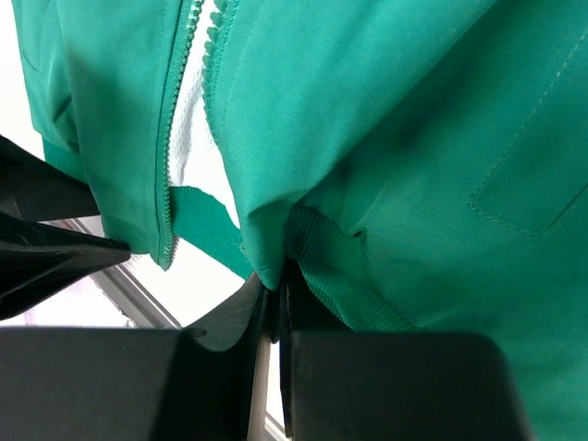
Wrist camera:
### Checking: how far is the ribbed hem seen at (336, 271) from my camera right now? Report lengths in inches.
5.4 inches

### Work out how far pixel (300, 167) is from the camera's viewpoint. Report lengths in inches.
4.5 inches

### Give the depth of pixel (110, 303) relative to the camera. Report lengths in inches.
12.1 inches

